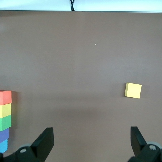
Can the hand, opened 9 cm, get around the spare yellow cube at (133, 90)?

Yes.

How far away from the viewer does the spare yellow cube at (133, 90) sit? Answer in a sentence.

The range from the camera to the spare yellow cube at (133, 90) is 58.7 cm.

